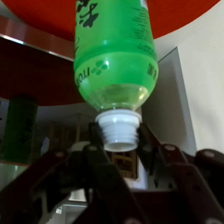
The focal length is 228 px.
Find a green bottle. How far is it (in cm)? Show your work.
Location: (116, 41)
Edges: (74, 76), (157, 76)
Size in the image = 157 - 74 = 83 px
Real size ≈ 6.1 cm
Distance = focal length × real size / size in the image = 228 × 6.1 / 83 = 16.8 cm
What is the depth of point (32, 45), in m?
0.385
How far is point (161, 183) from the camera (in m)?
0.117
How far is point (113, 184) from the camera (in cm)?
9.1
